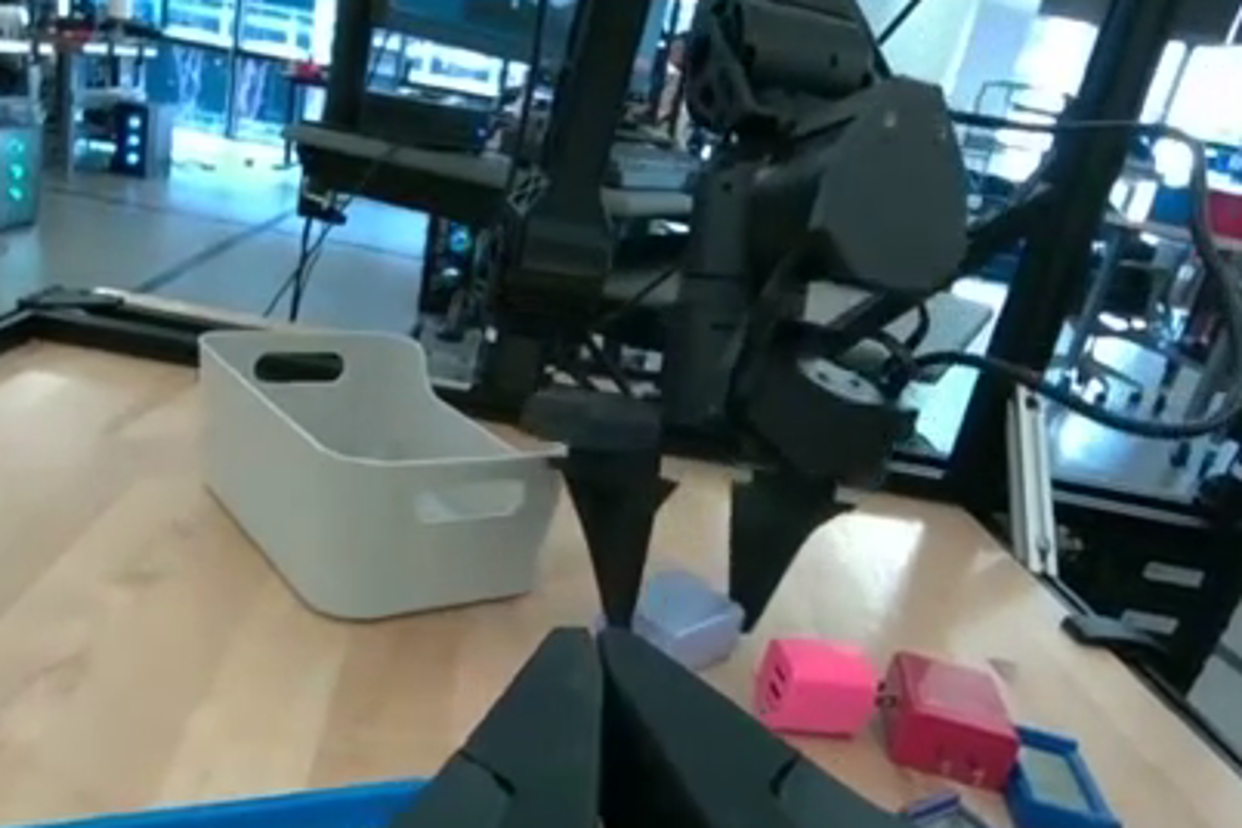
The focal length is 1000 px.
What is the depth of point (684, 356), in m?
0.435
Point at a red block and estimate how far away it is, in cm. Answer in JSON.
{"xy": [953, 730], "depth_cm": 41.8}
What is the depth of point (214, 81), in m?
4.560
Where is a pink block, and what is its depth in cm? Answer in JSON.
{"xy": [814, 678], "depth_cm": 42.7}
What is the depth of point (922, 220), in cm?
35.9
